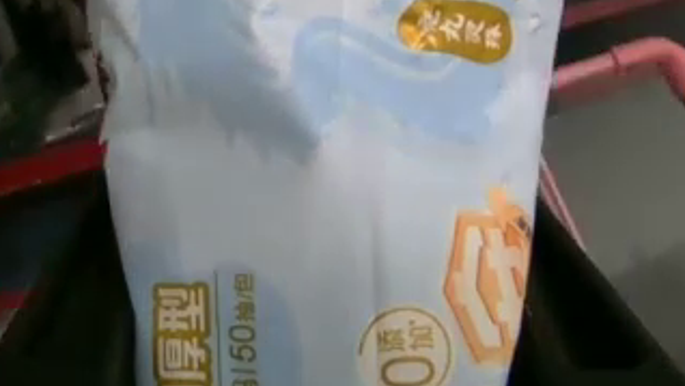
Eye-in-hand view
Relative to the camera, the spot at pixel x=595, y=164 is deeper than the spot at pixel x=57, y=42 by 41.7 inches.
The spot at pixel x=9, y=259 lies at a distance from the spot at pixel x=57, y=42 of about 17.7 inches.
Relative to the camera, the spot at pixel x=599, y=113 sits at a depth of 73.4 inches.
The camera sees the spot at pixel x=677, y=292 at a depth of 71.2 inches.
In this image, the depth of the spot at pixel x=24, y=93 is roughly 28.8 inches.
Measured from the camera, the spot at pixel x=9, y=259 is 41.6 inches away.
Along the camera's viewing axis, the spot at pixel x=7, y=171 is 29.1 inches out.
